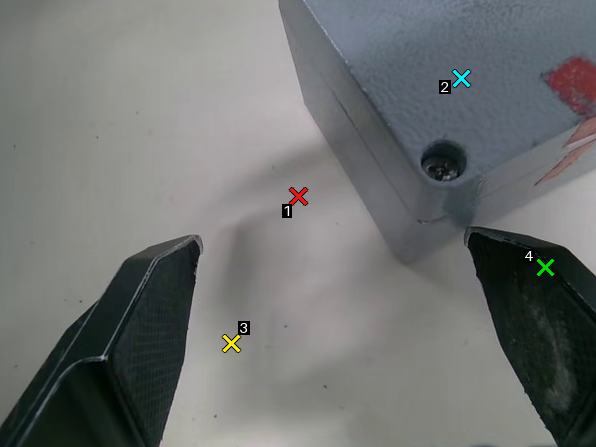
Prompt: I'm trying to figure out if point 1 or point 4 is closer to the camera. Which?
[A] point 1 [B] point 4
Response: B

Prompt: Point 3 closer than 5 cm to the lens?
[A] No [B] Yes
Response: A

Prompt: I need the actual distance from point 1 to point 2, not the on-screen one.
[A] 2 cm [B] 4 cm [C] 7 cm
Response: C

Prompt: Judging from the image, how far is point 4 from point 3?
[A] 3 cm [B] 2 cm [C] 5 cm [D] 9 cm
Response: D

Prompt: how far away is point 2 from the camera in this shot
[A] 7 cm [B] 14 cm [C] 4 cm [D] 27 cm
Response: A

